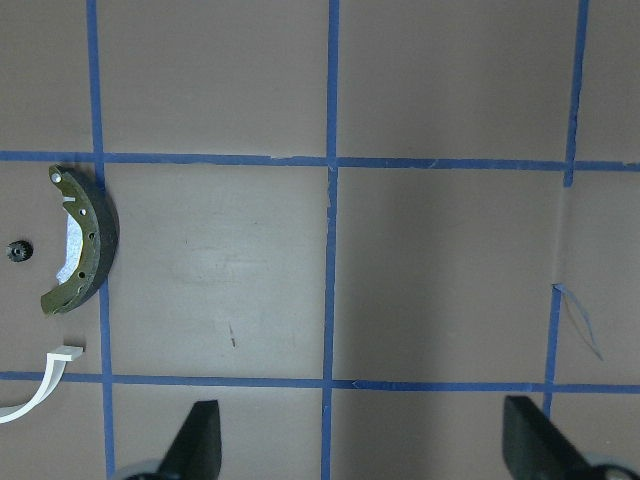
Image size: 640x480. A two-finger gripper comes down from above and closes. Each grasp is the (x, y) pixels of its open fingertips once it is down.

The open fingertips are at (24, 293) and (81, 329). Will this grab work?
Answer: No

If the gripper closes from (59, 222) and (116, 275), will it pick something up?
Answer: Yes

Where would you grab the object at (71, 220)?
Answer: [[59, 240], [124, 249]]

